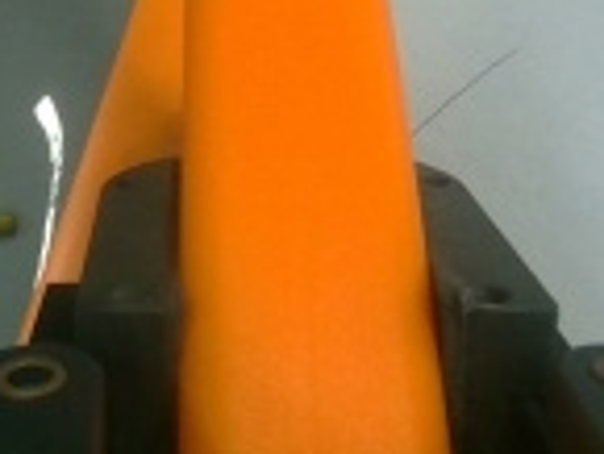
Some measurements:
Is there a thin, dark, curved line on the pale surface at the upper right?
Yes, there is

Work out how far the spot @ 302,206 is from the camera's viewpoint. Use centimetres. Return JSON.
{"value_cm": 8.6}

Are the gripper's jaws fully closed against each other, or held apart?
Held apart

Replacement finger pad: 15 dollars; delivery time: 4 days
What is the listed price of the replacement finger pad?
15 dollars

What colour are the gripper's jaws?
The gripper's jaws are black or dark grey.

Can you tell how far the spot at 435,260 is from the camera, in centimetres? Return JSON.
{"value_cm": 8.6}

